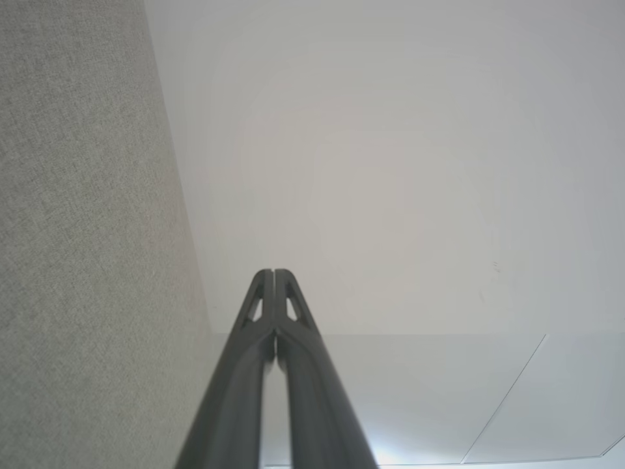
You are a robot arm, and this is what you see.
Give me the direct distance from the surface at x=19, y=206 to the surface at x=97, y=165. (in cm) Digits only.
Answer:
7.1
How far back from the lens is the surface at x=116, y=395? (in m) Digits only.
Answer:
0.223
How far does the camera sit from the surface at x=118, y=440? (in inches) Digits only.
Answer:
8.9
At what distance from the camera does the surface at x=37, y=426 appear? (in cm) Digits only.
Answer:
15.3
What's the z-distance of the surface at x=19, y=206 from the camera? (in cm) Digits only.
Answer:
14.1
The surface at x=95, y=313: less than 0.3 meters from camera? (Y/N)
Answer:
Y
